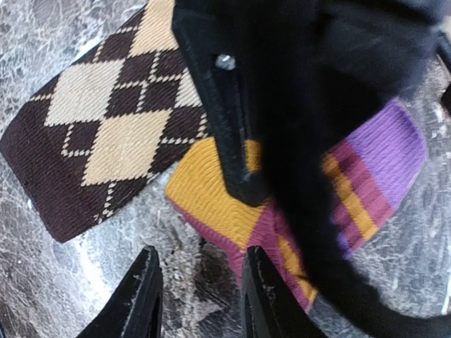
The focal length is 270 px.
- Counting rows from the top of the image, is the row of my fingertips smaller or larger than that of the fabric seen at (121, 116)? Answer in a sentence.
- The row number is larger for the fingertips.
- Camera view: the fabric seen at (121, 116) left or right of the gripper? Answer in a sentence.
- Horizontally, the fabric seen at (121, 116) is offset from the gripper to the left.
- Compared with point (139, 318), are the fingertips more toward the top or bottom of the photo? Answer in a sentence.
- The fingertips are nearer the top of the photo than point (139, 318).
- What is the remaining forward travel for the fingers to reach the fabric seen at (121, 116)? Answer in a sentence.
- Along where the gripper points, the separation between its tips and the fabric seen at (121, 116) is 70 millimeters.
